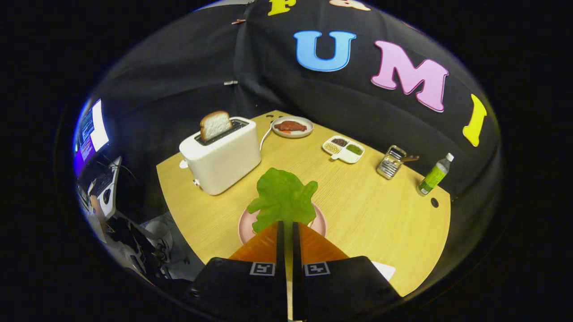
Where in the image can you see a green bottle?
[434,175]

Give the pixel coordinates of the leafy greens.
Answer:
(283, 197)

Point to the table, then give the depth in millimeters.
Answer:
(371, 214), 335 millimeters

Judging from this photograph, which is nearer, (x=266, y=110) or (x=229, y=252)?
(x=229, y=252)

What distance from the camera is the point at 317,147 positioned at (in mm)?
569

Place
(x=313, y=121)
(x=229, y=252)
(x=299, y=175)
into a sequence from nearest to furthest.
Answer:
(x=229, y=252) < (x=299, y=175) < (x=313, y=121)

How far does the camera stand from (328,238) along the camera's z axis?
0.949ft

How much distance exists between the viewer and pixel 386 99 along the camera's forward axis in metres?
0.46

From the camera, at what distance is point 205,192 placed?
34.8cm

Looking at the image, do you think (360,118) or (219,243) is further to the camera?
(360,118)

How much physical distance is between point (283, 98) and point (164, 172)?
0.78 m

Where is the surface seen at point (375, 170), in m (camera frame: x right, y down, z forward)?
(0.316, 0.016, 0.478)

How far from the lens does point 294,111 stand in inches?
32.31

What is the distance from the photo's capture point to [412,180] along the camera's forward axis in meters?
0.43

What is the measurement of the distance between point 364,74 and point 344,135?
1.246 feet

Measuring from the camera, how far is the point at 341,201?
0.38 metres

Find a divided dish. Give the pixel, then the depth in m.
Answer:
[343,149], 0.547 m

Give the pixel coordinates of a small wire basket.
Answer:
(390, 162)

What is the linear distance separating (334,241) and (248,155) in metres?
0.34

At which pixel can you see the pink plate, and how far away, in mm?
(318, 223), 307 mm

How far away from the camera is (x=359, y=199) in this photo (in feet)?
1.24

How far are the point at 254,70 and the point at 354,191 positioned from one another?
1025 millimetres

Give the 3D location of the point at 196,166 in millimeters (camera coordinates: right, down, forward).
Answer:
(-203, -2, 271)
